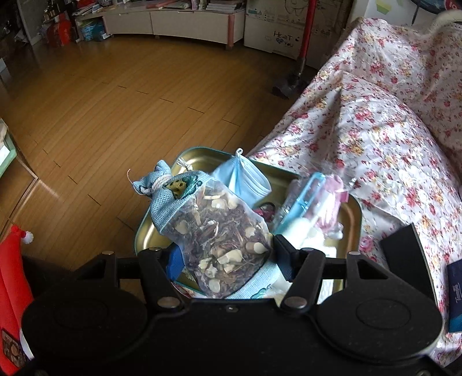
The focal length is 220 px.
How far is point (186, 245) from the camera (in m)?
0.124
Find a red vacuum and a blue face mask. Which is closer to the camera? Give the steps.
Red vacuum: at (308, 31), depth ≈ 76.8 cm
Blue face mask: at (245, 179), depth ≈ 31.0 cm
Comparison: 31.0 < 76.8
Closer to the camera: blue face mask
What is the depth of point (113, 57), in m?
1.318
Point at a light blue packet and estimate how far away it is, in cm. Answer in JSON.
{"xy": [300, 202], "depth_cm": 26.7}
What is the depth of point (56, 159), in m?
0.829
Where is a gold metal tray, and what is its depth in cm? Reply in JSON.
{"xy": [353, 214], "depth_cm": 30.5}
